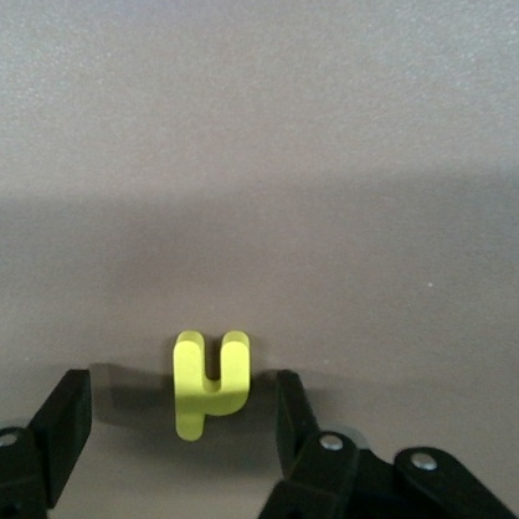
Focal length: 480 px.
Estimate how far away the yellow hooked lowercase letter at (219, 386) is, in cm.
14.5
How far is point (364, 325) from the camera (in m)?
0.147
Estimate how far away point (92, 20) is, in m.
0.136
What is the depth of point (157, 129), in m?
0.141
